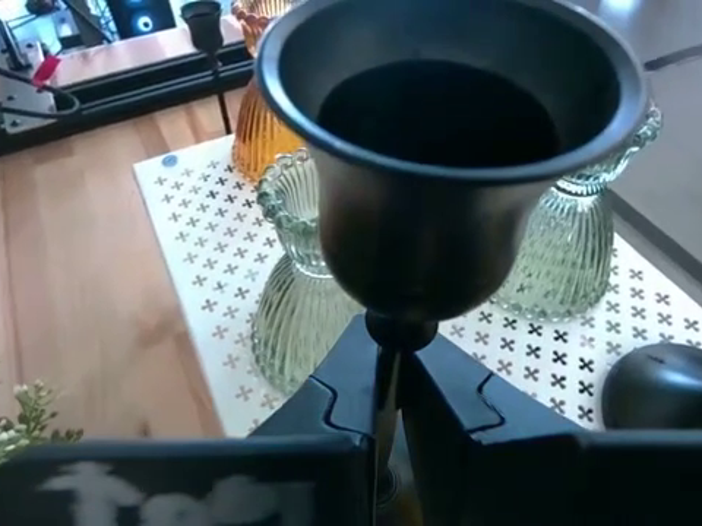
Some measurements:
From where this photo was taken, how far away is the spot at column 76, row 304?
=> 392 millimetres
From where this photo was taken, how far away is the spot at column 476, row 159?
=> 93 millimetres
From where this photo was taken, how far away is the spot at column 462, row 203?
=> 59 millimetres
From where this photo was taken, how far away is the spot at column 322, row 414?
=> 64 millimetres
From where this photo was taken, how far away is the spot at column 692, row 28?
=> 2378 millimetres
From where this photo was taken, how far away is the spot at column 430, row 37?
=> 87 millimetres
